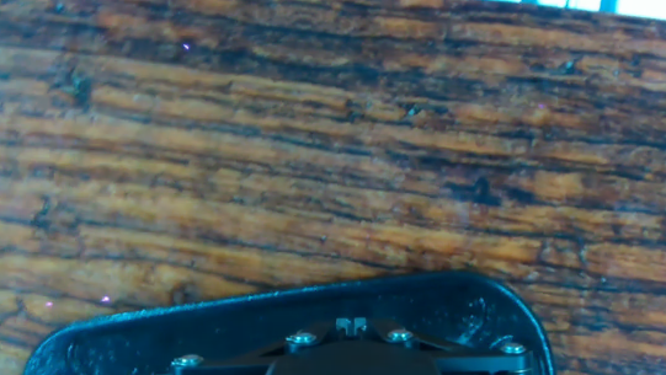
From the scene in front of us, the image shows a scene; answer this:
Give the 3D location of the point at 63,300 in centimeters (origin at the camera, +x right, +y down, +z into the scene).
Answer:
(-15.8, 6.6, 33.5)

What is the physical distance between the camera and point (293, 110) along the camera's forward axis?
30.9cm

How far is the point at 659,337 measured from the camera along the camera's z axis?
0.29 m

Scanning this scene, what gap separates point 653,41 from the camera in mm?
280

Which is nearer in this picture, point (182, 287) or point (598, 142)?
point (598, 142)

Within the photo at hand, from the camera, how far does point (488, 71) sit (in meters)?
0.29

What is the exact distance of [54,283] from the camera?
0.34 metres

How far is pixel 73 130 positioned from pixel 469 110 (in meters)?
0.23

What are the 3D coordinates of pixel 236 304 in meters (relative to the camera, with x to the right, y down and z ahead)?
(-0.053, 0.064, 0.308)

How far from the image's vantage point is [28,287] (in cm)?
33.8

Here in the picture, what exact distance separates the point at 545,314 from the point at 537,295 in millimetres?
11

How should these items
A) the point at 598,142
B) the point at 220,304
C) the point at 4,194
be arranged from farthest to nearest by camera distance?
the point at 4,194 → the point at 220,304 → the point at 598,142

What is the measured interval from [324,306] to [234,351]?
55 mm

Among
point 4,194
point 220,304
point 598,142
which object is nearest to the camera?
point 598,142

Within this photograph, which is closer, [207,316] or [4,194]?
[207,316]

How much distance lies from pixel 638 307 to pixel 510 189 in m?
0.09

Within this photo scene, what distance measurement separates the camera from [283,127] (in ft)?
1.02

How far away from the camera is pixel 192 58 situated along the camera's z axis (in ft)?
1.04

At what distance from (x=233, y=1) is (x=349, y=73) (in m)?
0.08

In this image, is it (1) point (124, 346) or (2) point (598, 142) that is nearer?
(2) point (598, 142)

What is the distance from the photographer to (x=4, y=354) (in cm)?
34.1

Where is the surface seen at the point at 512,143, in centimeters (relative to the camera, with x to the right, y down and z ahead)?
(9.6, -2.4, 29.3)

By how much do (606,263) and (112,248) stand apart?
0.27 meters
